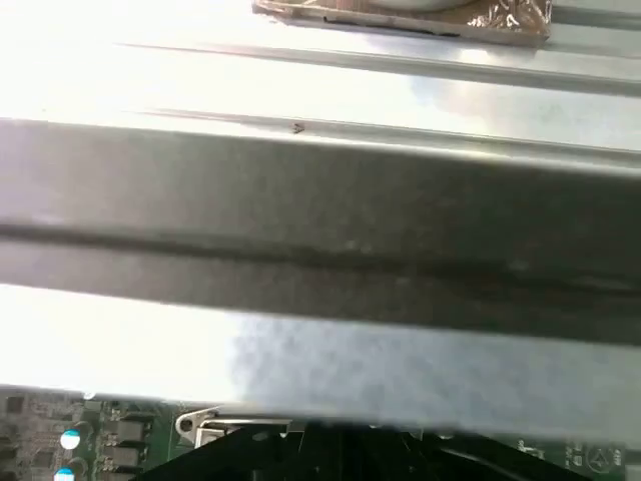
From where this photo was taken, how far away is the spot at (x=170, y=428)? around 16.8 cm
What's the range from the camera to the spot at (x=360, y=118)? around 21.0 cm
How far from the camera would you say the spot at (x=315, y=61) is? around 21.3 cm
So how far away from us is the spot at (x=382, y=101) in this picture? around 21.1 cm
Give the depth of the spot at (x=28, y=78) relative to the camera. around 20.9 cm
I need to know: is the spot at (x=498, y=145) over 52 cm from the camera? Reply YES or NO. NO
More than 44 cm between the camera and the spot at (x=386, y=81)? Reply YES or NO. NO
